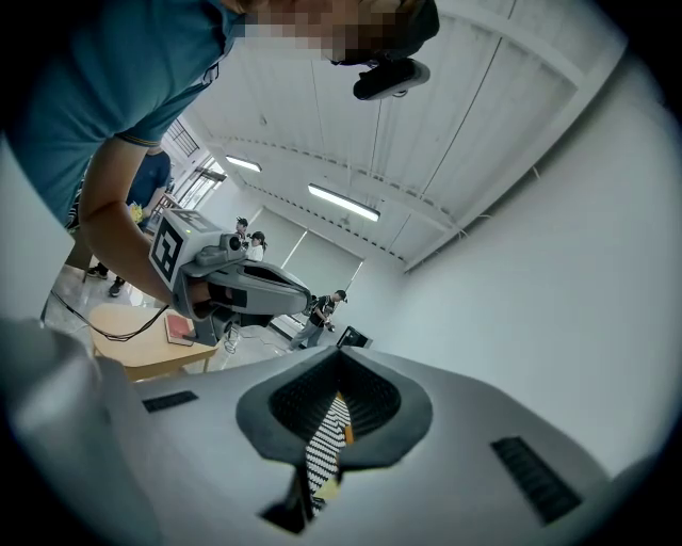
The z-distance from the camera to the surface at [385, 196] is 1.74 m.
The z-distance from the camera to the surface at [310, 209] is 3.46 m.
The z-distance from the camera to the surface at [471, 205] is 1.33 m.
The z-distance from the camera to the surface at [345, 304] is 3.18 m.
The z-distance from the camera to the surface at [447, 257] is 1.80 m.
